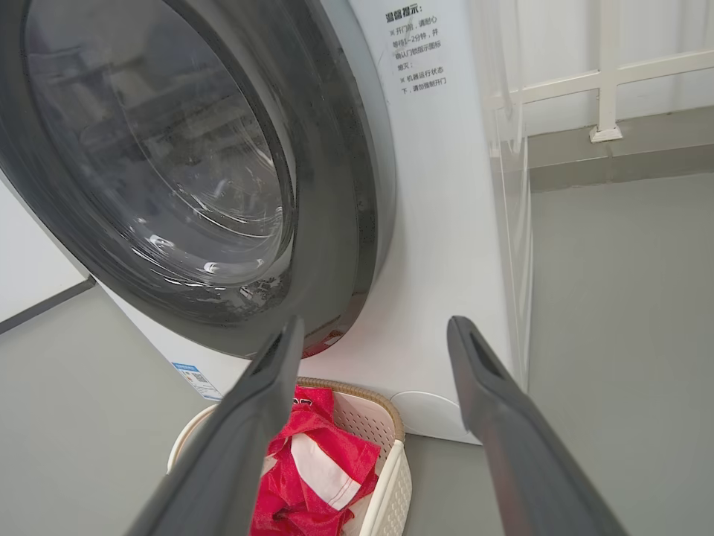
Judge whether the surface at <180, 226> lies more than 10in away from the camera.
Yes
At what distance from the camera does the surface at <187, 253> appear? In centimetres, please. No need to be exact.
It's 47cm away.
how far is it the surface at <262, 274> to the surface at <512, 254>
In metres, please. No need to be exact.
0.25m
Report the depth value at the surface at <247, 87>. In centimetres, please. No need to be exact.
Its depth is about 25cm.
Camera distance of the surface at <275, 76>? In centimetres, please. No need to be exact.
It's about 22cm away.
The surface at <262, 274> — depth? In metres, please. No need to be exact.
0.39m, roughly.
